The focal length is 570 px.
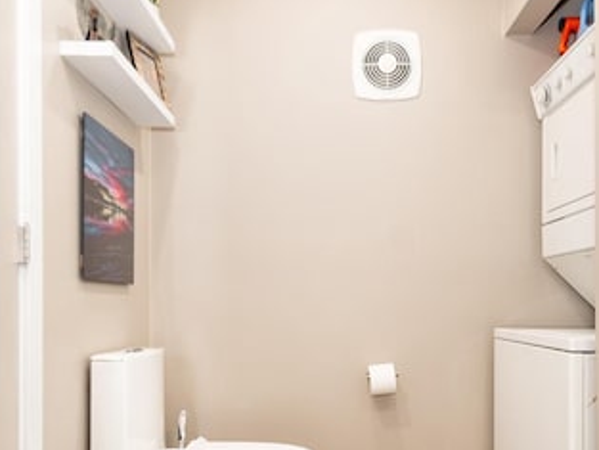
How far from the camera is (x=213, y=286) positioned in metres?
2.55

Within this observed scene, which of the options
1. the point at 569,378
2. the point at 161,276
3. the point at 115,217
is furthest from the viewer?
the point at 161,276

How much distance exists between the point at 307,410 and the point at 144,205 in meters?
1.13

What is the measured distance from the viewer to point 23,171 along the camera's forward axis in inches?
59.8

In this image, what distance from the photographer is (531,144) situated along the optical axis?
2.52m

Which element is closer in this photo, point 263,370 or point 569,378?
point 569,378

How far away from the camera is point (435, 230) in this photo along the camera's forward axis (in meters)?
2.52

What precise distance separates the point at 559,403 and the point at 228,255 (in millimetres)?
1479

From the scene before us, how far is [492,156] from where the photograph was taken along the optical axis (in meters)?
2.54

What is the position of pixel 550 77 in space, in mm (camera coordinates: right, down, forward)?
(971, -561, 2214)

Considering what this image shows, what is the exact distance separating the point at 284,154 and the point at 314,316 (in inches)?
29.0

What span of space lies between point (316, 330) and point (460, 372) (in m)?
0.66

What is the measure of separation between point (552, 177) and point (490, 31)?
0.77 m

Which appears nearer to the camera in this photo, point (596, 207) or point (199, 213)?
point (596, 207)

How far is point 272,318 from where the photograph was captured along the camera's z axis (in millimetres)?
2514

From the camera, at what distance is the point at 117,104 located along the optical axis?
7.31 feet

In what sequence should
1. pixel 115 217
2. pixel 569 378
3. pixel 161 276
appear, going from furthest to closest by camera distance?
1. pixel 161 276
2. pixel 115 217
3. pixel 569 378

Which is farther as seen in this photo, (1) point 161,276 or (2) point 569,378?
(1) point 161,276

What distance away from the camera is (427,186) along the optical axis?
8.34 feet

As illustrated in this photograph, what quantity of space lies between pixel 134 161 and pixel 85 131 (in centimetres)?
55

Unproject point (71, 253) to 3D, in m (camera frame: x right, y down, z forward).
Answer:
(-0.67, 0.09, 1.76)

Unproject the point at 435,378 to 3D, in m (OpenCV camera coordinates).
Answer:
(0.60, 0.68, 2.43)

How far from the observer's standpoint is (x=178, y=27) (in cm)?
268
